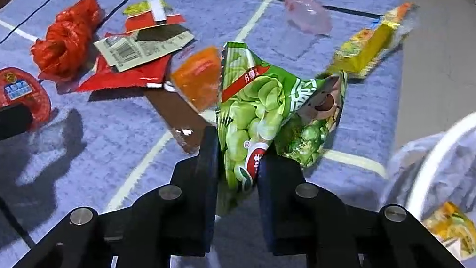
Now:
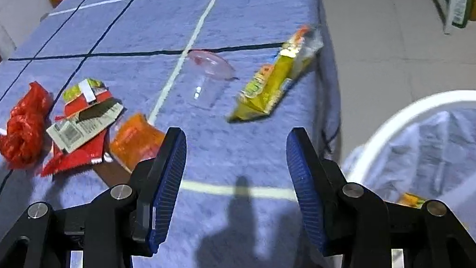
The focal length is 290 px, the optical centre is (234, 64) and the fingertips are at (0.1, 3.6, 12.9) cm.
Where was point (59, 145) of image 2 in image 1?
[109, 61]
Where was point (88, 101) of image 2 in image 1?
[156, 19]
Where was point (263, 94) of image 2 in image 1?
[360, 57]
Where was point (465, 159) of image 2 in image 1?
out of view
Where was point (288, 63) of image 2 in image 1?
[387, 34]
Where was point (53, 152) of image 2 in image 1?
[97, 69]
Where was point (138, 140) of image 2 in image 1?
[212, 74]
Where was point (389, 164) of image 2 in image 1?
[448, 164]
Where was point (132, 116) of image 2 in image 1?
[205, 48]
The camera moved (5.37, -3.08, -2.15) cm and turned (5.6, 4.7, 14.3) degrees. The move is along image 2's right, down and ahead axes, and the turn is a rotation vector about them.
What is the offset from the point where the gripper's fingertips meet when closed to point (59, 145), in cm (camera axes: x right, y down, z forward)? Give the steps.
Same point in image 1: (109, 61)
Lens distortion: too large to triangulate
Depth by eye: about 23.7 cm
Right of the camera: about -17.0 cm
Down from the camera: about 7.9 cm
From the fingertips = (right, down, depth) - fingertips = (-17.0, 7.9, 23.7) - (0.1, 3.6, 12.9) = (-17.1, 4.3, 10.8) cm
Between the fingers? no
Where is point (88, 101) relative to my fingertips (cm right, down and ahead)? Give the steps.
Same point in image 1: (156, 19)
Lens distortion: too large to triangulate
Depth by eye: about 26.2 cm
Right of the camera: about -14.5 cm
Down from the camera: about 3.7 cm
From the fingertips = (right, down, depth) - fingertips = (-14.5, 3.7, 26.2) - (0.1, 3.6, 12.9) = (-14.6, 0.1, 13.3) cm
Between the fingers? no
